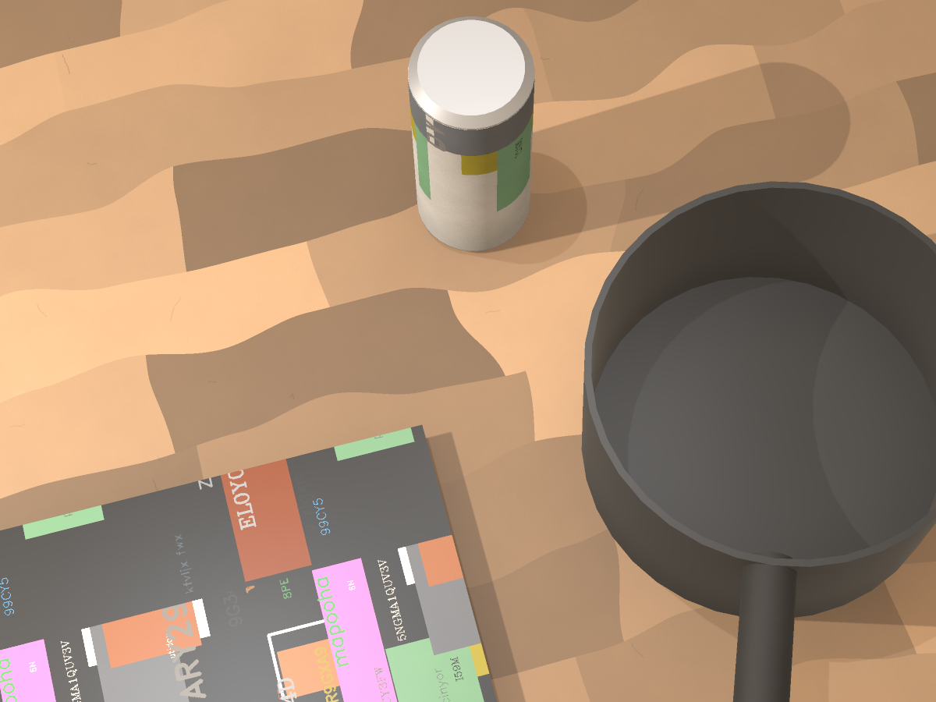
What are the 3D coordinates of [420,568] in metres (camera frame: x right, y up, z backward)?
(-0.021, -0.095, -0.960)

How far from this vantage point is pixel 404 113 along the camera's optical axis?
1.057m

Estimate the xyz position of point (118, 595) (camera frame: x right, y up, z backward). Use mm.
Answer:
(-152, -107, -957)

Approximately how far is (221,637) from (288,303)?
0.165 m

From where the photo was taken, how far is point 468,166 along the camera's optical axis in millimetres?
941

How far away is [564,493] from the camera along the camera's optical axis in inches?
38.85

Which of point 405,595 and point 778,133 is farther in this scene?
point 778,133

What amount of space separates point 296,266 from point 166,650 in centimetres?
19.4

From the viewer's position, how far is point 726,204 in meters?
0.943

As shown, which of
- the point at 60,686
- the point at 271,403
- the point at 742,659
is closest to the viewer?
the point at 742,659

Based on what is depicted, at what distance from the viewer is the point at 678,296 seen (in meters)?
1.016

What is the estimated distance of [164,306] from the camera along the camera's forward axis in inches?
40.22

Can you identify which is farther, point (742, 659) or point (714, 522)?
point (714, 522)

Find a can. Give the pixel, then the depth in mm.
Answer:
(472, 131), 910 mm

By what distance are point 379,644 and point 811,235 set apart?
0.262 metres

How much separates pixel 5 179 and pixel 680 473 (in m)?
0.349

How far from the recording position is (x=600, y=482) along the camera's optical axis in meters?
0.940

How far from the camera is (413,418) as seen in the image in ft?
3.282
